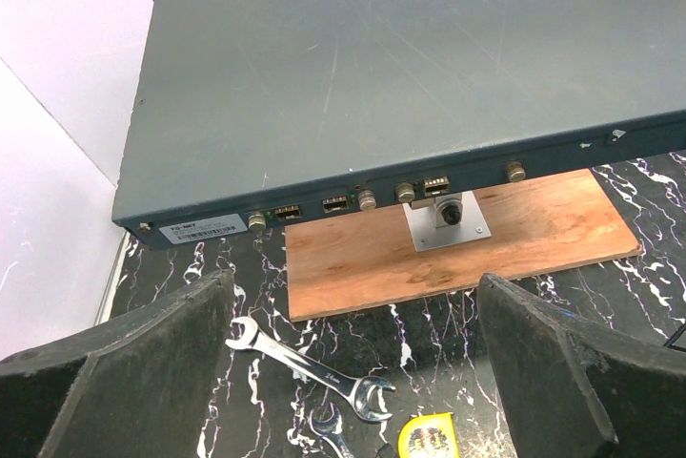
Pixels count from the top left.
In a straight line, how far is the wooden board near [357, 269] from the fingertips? ~15.1 inches
